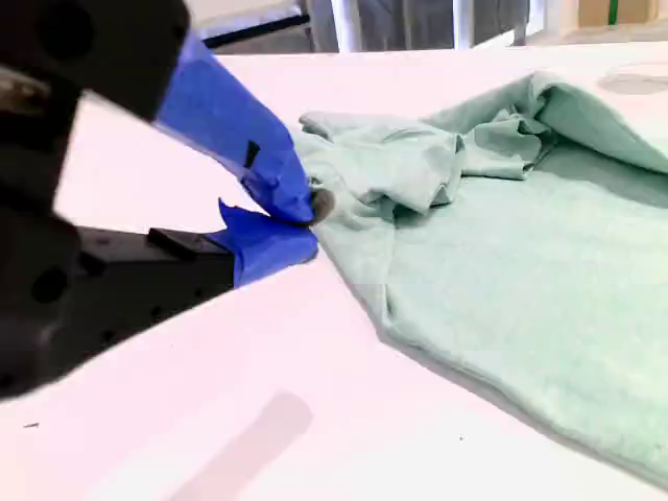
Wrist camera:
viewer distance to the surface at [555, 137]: 26.6 centimeters
